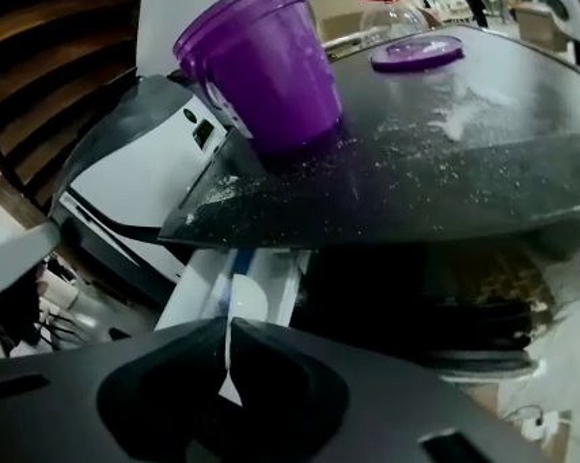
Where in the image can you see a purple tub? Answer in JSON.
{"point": [262, 64]}
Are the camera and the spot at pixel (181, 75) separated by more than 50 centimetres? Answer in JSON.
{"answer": true}
